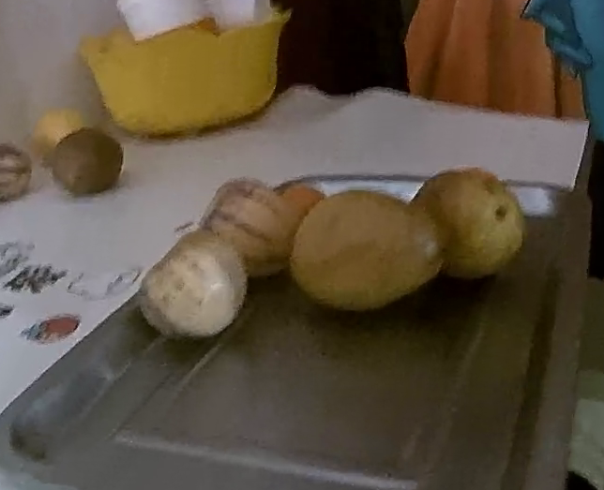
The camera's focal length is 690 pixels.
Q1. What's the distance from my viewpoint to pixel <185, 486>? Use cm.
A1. approx. 22.5 cm

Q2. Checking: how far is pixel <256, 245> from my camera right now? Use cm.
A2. approx. 34.9 cm

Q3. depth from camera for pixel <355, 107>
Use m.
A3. approx. 0.704 m

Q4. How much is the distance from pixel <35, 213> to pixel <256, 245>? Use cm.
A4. approx. 26.1 cm

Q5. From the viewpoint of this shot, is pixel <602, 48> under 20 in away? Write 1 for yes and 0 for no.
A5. 0

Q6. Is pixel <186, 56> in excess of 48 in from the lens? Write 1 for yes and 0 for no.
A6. 0

